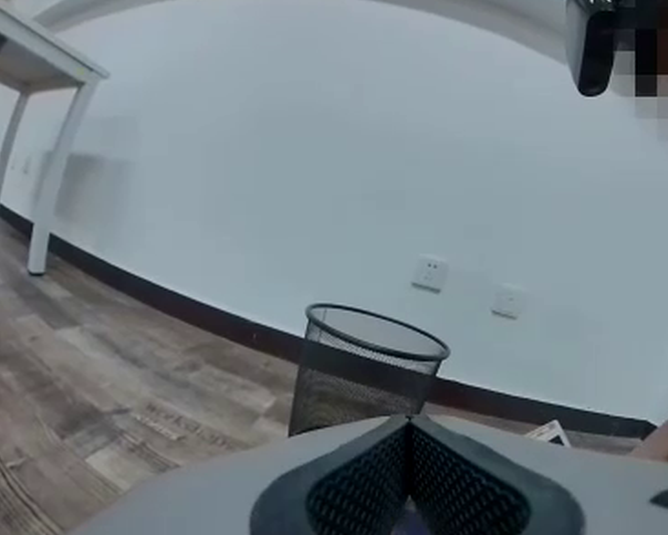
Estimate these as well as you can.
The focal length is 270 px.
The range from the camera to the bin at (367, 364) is 33.7 centimeters.
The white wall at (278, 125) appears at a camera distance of 88.7 centimeters.
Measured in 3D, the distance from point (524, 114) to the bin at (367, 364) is 94.0 centimeters.
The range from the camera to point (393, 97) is 80.6 centimeters.
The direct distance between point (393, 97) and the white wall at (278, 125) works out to 38.4 centimeters.
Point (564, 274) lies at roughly 67.4 centimeters from the camera.
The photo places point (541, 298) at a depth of 69.2 centimeters.
